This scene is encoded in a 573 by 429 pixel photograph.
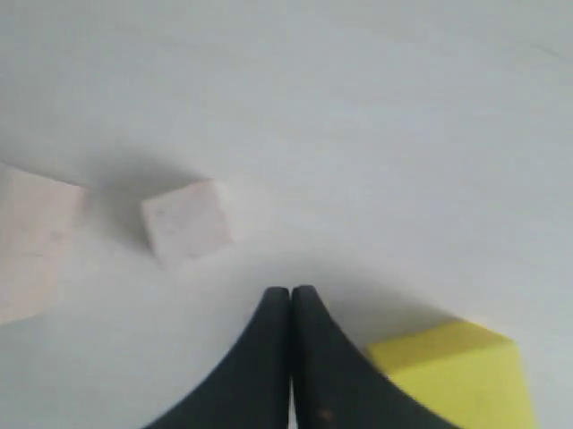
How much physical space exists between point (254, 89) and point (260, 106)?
12mm

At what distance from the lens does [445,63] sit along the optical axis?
27.9 centimetres

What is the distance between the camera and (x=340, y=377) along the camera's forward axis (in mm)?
75

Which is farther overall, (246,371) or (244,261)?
(244,261)

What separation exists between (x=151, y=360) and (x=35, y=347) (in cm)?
7.0

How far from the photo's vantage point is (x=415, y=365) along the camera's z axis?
0.679ft

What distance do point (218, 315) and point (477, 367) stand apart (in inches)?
5.55

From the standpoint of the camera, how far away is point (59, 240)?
25.9cm

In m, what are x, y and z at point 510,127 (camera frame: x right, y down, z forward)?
(0.139, -0.043, 0.274)

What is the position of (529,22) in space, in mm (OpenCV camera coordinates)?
(154, -111, 281)

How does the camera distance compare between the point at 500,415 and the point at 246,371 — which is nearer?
the point at 246,371

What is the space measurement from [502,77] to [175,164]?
211 millimetres

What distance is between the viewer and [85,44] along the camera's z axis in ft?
0.94

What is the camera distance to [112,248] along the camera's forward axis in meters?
0.27

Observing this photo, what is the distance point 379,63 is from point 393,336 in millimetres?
168

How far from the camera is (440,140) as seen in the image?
274 mm

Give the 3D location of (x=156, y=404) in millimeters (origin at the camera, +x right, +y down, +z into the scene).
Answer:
(-75, 121, 259)

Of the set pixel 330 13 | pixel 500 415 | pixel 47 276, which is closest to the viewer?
pixel 500 415

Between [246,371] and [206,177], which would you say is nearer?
[246,371]

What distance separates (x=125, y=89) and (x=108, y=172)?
54 millimetres

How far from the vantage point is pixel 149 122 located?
279mm

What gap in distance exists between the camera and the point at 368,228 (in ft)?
0.88

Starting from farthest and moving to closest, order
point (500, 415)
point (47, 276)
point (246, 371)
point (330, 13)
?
point (330, 13), point (47, 276), point (500, 415), point (246, 371)
